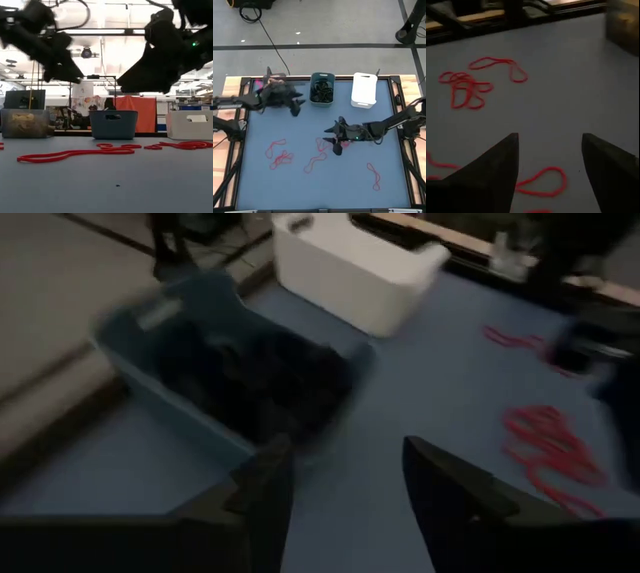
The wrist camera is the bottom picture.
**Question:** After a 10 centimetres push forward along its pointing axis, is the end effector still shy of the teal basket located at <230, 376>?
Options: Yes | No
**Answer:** Yes

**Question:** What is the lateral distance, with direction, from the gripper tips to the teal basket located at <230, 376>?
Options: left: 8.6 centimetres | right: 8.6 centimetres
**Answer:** left: 8.6 centimetres

